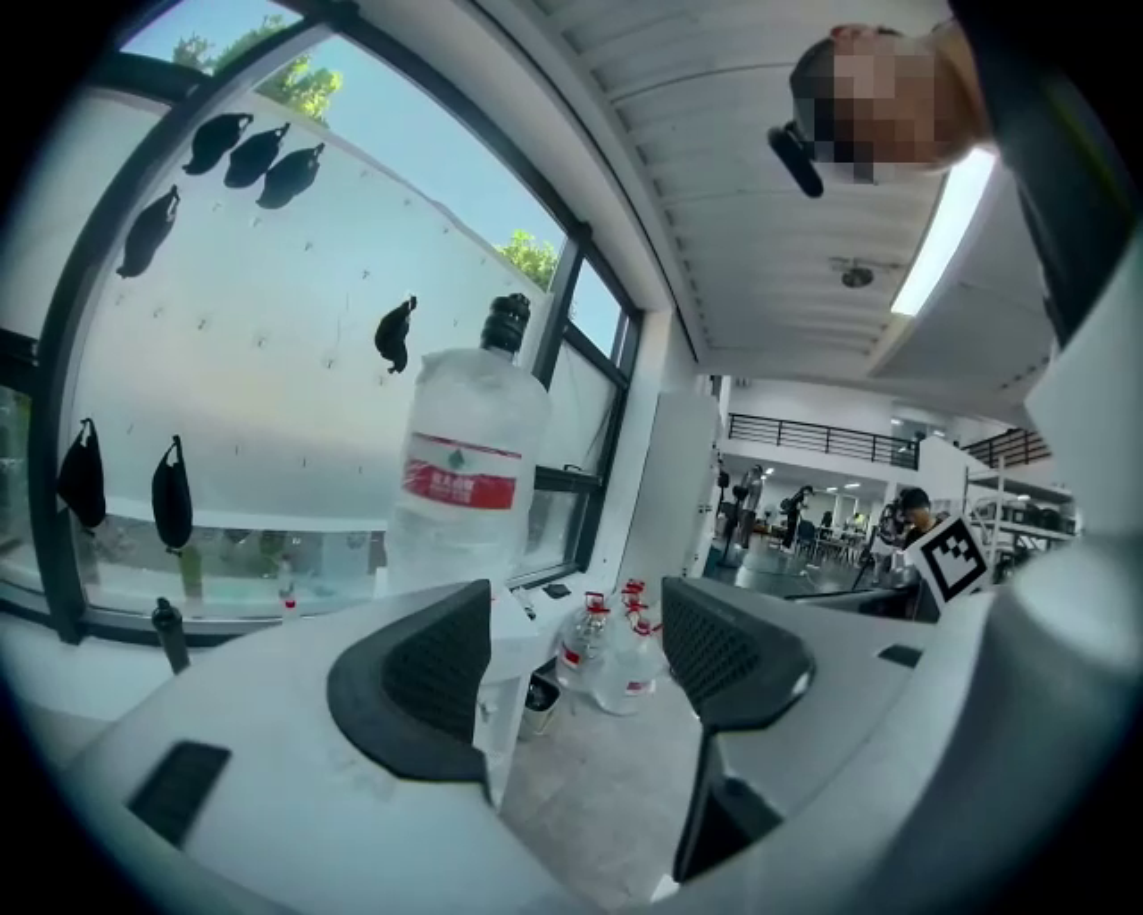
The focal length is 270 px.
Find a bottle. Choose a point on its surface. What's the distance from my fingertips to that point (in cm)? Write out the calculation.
Where the fingertips would meet: at (595, 579), depth ~ 11.0 cm
Bottle: at (477, 417), depth ~ 40.5 cm
Forward = object depth - fingertip depth = 40.5 - 11.0 = 29.5 cm
Right of the fingertips ~ -16.2 cm
Down from the fingertips ~ -11.2 cm
Straight-line distance = sqrt(forward**2 + right**2 + down**2) = sqrt(29.5**2 + (-16.2)**2 + (-11.2)**2) = 35.5 cm
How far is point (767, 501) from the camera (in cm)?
644.0
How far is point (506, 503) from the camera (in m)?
0.446
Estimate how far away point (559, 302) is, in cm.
129.2
